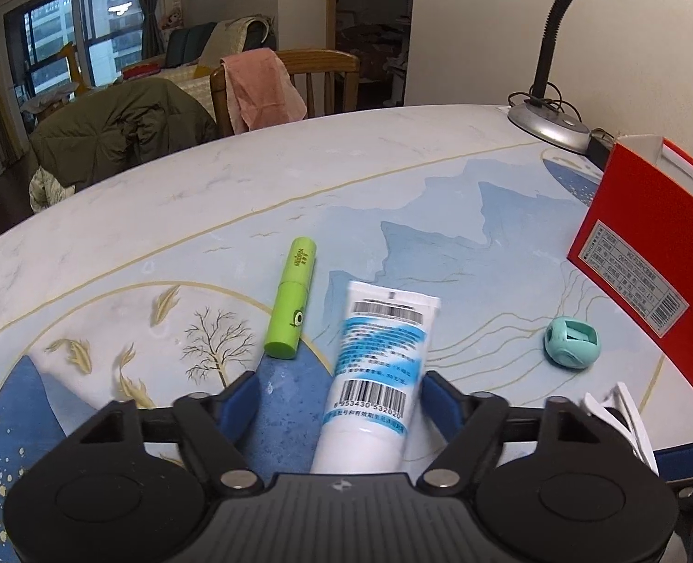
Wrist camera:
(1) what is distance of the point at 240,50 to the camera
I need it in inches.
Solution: Approximately 57.7 in.
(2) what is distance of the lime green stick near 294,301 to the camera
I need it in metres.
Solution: Approximately 0.181 m.
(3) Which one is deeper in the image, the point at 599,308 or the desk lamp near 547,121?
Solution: The desk lamp near 547,121.
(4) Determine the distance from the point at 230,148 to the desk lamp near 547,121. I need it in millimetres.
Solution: Approximately 480 mm.
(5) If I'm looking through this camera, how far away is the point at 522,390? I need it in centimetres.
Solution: Approximately 16.1 cm.
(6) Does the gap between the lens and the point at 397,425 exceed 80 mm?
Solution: Yes.
